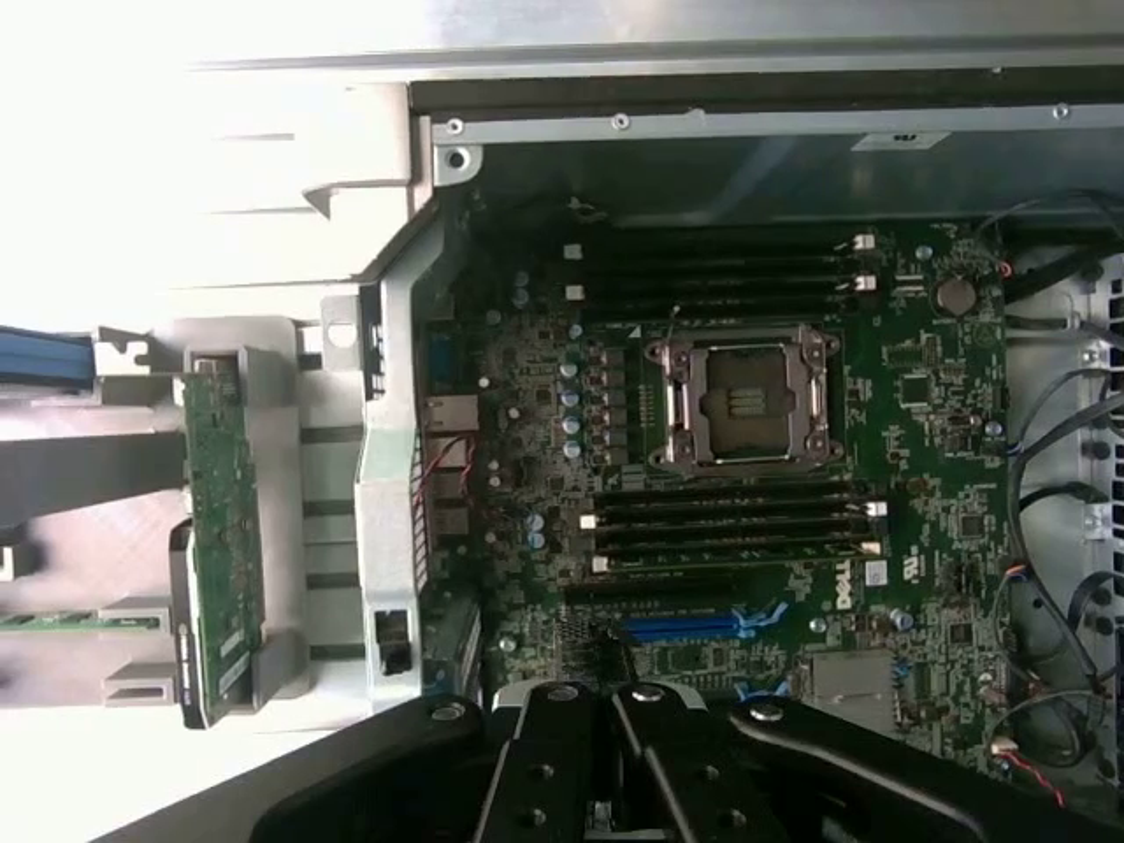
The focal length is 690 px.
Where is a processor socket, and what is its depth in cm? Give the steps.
Position in the image: (747, 390)
Edge pixels: (666, 404), (826, 398)
Span in pixels = √((826 - 666)² + (404 - 398)²) = 160 px
Real span ≈ 8.4 cm
Depth = focal length · real span / span in pixels = 690 · 8.4 / 160 = 36.2 cm
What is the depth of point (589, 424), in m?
0.358
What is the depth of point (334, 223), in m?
0.211
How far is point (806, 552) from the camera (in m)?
0.358
